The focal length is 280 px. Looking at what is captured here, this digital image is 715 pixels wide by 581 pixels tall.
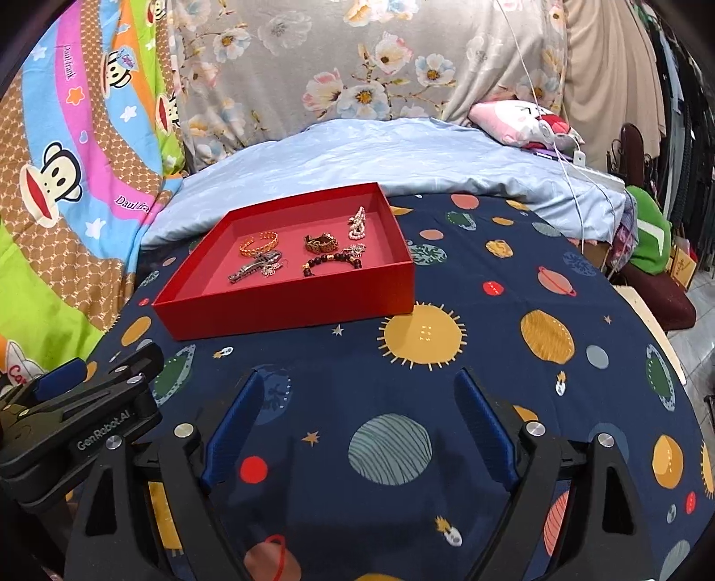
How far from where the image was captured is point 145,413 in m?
0.08

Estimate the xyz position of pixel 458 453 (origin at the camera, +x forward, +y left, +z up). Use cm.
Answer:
(13.9, -5.9, -9.0)

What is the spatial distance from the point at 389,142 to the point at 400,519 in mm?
934

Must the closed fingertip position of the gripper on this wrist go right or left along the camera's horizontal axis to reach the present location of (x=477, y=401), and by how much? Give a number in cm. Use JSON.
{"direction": "right", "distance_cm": 4.1}

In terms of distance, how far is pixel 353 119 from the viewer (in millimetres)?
1015

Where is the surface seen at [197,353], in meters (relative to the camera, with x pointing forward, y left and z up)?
(0.226, 0.152, -0.049)

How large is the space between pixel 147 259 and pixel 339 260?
0.44 m

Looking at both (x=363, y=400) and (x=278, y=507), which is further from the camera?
(x=363, y=400)

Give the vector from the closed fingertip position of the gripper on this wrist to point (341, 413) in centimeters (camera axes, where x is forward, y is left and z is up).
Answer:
(4.4, 1.3, -3.8)

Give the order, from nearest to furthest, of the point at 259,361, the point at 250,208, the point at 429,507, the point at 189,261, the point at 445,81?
the point at 429,507
the point at 259,361
the point at 189,261
the point at 250,208
the point at 445,81

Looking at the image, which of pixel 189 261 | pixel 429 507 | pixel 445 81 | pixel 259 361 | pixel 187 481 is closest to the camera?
pixel 187 481

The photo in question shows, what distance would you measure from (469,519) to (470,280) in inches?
8.34

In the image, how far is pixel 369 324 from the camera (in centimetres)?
23.0

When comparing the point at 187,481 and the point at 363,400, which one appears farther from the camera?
the point at 363,400

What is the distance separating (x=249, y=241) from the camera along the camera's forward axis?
0.39 m

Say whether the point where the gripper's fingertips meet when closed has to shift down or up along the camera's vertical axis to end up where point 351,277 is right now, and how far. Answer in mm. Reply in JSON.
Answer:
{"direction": "up", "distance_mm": 54}

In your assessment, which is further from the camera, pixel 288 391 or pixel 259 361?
pixel 259 361

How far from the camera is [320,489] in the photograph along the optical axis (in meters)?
0.13

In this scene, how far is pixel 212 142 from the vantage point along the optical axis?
99.2cm

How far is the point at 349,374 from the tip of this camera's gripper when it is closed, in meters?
0.07

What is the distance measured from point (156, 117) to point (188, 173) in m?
0.31

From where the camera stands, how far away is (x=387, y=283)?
210 mm

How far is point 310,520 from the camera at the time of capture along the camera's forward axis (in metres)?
0.12

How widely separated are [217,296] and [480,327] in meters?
0.22

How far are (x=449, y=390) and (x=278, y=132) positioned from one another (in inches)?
49.05

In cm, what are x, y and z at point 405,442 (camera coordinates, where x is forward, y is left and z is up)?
(15.1, -2.8, -8.5)

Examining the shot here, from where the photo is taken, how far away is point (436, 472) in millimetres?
132
